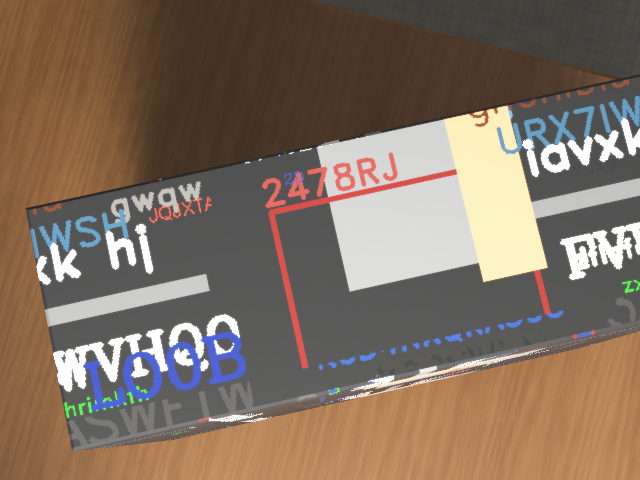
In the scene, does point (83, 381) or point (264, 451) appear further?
point (264, 451)

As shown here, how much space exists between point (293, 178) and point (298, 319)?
0.112 ft

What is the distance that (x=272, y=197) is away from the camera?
302 millimetres

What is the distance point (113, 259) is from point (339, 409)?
0.720 ft

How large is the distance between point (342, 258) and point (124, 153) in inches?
9.32

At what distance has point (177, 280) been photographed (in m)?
0.30

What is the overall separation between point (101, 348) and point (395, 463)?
0.745 feet

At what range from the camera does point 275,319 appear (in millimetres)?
297

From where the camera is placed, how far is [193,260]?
299mm

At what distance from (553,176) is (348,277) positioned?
0.06 metres

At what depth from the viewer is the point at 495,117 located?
30.5cm

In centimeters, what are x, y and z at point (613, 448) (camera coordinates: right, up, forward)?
(11.7, -8.3, 50.0)

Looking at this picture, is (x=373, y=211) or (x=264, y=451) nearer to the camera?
(x=373, y=211)

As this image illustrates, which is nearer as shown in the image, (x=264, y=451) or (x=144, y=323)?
(x=144, y=323)

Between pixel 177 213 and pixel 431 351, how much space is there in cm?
6.9

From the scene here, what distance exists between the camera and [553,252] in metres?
0.30

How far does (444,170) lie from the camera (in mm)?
303

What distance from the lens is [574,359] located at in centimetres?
50.5

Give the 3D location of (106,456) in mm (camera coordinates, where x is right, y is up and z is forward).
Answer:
(-85, -86, 499)

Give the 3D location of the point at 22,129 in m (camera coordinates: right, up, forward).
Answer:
(-0.123, 0.046, 0.518)

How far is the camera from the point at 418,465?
1.636 feet
